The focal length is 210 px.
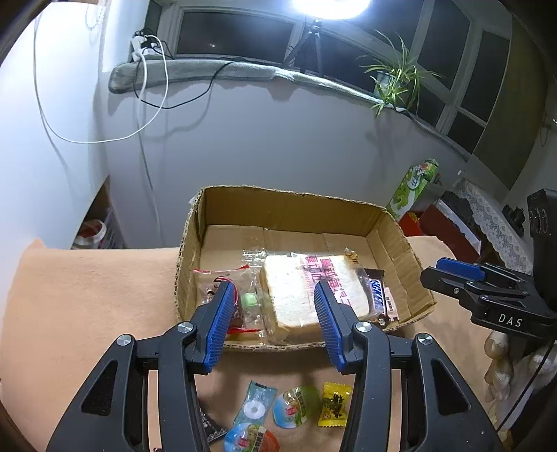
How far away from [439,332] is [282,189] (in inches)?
23.96

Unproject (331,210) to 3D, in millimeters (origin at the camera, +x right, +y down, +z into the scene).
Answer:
(77, -28, 280)

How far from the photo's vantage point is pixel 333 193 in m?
0.776

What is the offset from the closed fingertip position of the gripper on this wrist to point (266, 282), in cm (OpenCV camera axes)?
(-0.7, 1.2, 6.2)

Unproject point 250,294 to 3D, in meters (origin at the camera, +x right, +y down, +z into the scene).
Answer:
(-0.023, 0.058, 0.191)

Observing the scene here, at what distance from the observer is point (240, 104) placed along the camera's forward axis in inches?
18.92

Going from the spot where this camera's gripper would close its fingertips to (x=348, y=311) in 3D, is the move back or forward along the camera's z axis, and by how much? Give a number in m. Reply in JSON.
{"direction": "back", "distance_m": 0.041}

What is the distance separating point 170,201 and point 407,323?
0.692m

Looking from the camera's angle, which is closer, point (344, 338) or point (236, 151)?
point (344, 338)

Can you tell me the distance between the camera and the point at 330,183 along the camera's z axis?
2.414 ft

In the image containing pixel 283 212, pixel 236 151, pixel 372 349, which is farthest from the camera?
pixel 236 151

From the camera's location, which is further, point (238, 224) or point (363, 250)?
point (363, 250)

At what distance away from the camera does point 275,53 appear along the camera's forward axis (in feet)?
3.108

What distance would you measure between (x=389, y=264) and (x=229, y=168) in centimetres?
51.0

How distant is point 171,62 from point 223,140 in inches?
10.70

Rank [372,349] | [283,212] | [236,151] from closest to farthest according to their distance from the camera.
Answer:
[372,349]
[283,212]
[236,151]

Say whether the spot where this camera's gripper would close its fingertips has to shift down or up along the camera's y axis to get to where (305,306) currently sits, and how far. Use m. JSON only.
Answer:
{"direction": "down", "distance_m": 0.031}

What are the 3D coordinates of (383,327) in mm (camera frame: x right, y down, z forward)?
(122, 109, 202)

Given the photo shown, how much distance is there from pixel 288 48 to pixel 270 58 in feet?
0.421

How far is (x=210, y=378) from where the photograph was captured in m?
0.152

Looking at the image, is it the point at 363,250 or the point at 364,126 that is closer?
the point at 363,250

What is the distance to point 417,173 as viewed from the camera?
728mm

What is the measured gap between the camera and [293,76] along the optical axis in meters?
0.443

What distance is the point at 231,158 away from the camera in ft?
1.932

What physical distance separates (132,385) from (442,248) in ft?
1.730

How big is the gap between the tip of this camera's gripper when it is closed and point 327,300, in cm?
4.1

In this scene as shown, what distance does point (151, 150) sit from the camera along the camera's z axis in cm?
50.2
